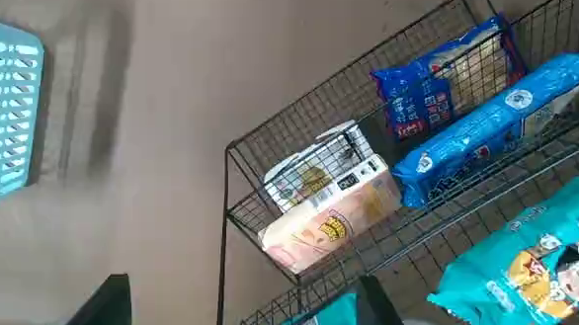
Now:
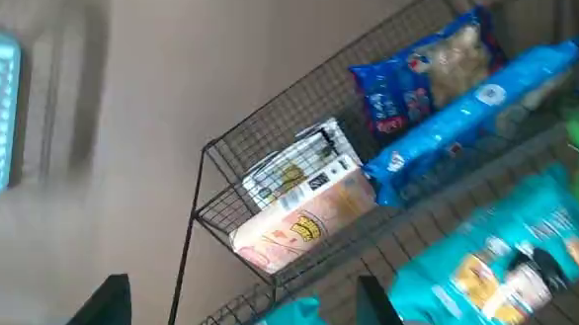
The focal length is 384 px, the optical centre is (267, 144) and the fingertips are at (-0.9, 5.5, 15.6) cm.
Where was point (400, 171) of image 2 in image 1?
[429, 172]
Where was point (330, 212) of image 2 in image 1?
[357, 213]
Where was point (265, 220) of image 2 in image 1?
[294, 220]
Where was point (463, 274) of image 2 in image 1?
[516, 270]
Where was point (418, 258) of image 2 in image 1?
[466, 256]
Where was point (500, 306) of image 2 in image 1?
[551, 301]
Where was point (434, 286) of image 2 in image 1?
[487, 282]
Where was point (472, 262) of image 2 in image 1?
[525, 258]
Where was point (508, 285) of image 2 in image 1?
[559, 281]
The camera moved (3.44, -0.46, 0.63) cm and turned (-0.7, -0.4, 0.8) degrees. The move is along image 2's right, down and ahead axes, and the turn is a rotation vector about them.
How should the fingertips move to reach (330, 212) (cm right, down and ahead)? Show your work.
Same point in image 1: (357, 213)
Lens distortion: small
Without the rotation = (357, 213) rotated by (0.7, 0.4, -0.8) degrees = (361, 207)
Shift in x = 361 - 330 = 31 px
Pixels from centre = 361 - 267 = 94 px
Depth = (focal length * move right - pixels from centre * move ahead) / shift = (384 * 3.44 - 94 * 0.63) / 31 = (1320.96 - 59.22) / 31 = 1261.74 / 31 = 40.7 cm
Right of the camera = (x - centre x) * depth / focal length = (330 - 267) * 40.7 / 384 = 6.7 cm
Down from the camera = (y - centre y) * depth / focal length = (212 - 144) * 40.7 / 384 = 7.2 cm
From the fingertips = (right, down, depth) - fingertips = (6.7, 7.2, 40.7) - (-0.9, 5.5, 15.6) = (7.6, 1.7, 25.1) cm
Between the fingers? no
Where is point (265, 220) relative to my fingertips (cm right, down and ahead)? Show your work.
Same point in image 1: (294, 220)
Lens distortion: small
Without the rotation = (294, 220) rotated by (0.7, 0.4, -0.8) degrees = (298, 215)
Shift in x = 298 - 265 = 33 px
Pixels from centre = 298 - 267 = 31 px
Depth = (focal length * move right - pixels from centre * move ahead) / shift = (384 * 3.44 - 31 * 0.63) / 33 = (1320.96 - 19.53) / 33 = 1301.43 / 33 = 39.4 cm
Right of the camera = (x - centre x) * depth / focal length = (265 - 267) * 39.4 / 384 = -0.2 cm
Down from the camera = (y - centre y) * depth / focal length = (220 - 144) * 39.4 / 384 = 7.8 cm
From the fingertips = (right, down, depth) - fingertips = (-0.2, 7.8, 39.4) - (-0.9, 5.5, 15.6) = (0.7, 2.3, 23.8) cm
Between the fingers? no
